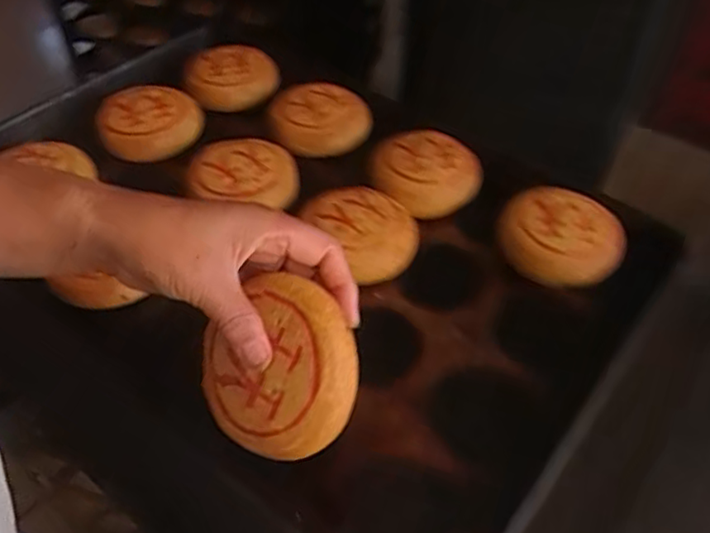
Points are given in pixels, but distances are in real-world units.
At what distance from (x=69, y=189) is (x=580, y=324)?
0.38 m

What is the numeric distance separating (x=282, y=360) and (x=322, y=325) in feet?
0.10

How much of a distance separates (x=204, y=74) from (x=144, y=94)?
0.08 metres

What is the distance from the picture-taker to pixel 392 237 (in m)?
0.54

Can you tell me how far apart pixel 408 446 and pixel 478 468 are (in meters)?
0.05

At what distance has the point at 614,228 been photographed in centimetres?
54.3

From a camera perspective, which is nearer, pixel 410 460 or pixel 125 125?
pixel 410 460

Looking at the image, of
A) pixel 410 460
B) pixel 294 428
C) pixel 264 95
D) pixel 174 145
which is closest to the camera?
pixel 294 428

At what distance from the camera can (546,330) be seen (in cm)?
51.5

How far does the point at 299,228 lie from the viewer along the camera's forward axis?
358 mm

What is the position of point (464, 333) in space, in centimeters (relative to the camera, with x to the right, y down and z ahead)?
(8.8, 5.4, 51.6)

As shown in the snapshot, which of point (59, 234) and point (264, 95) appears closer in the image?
point (59, 234)

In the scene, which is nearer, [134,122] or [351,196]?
[351,196]

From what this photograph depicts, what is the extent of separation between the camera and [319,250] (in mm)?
361

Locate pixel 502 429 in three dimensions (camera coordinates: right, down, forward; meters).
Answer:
(0.100, 0.110, 0.437)

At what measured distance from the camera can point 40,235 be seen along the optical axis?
1.174 ft

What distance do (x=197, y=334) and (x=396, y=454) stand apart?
0.18 m

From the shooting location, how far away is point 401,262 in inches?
21.35

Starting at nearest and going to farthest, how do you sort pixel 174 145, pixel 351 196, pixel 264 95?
1. pixel 351 196
2. pixel 174 145
3. pixel 264 95

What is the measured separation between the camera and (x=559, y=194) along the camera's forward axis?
0.57 m

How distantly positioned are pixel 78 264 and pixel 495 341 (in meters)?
0.31

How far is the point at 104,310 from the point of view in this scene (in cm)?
50.9

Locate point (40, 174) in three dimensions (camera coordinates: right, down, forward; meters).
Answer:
(-0.172, -0.051, 0.354)
